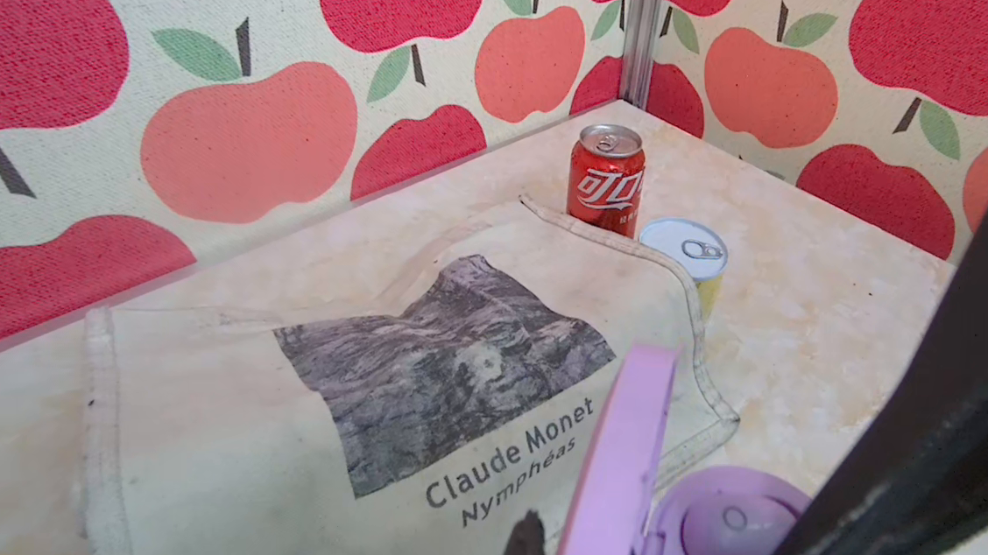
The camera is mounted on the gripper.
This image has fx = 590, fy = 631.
width (the red can at (605, 172)) ... 60 millimetres
max dimension of the red can at (605, 172) ... 84 millimetres
farther one between the lilac charging case and the printed cloth bag ... The printed cloth bag
real distance the lilac charging case at (722, 518) to the printed cloth bag at (325, 453) ... 234 millimetres
